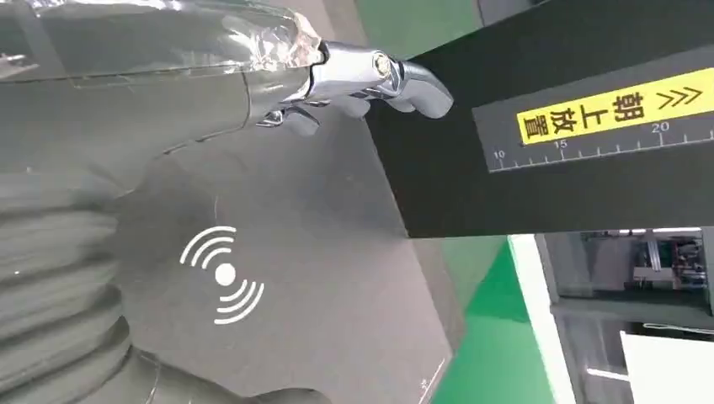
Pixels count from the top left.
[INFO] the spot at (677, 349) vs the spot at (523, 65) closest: The spot at (523, 65)
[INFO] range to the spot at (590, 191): 207 millimetres
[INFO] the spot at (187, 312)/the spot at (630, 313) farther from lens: The spot at (630, 313)
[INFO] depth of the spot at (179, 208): 170 millimetres
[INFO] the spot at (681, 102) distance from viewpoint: 168 millimetres
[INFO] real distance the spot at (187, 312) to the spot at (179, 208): 49 millimetres
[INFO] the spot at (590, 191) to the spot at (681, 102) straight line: 60 millimetres
